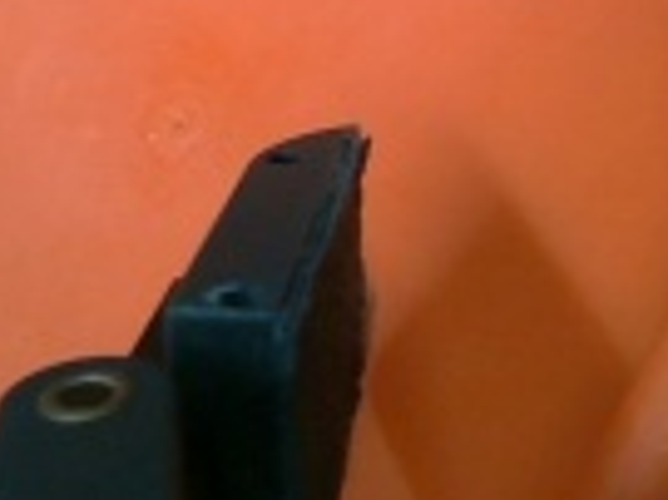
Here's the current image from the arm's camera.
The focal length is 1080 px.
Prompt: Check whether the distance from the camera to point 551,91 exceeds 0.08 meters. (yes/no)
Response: Yes

